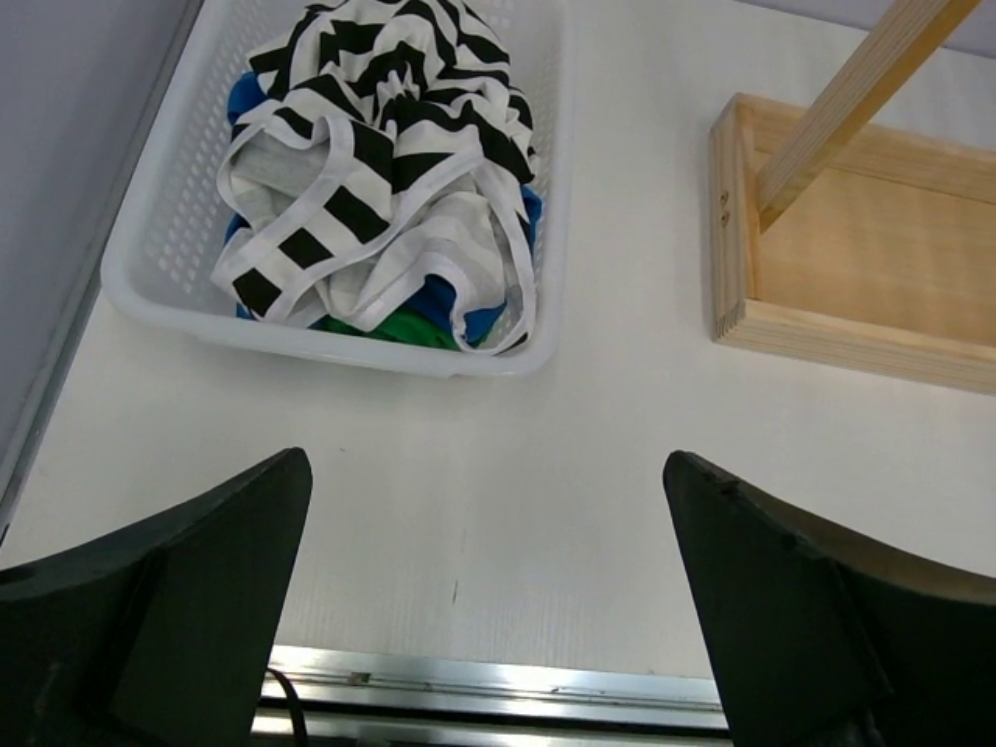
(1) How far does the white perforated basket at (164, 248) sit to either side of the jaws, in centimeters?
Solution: left: 20.7 centimeters
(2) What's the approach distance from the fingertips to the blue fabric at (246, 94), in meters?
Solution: 0.339 meters
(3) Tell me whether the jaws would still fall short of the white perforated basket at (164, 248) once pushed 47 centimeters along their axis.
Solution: no
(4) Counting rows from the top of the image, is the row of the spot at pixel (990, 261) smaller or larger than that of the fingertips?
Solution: smaller
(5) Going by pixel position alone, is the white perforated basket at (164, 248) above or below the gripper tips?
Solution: above
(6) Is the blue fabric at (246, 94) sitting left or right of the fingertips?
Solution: left
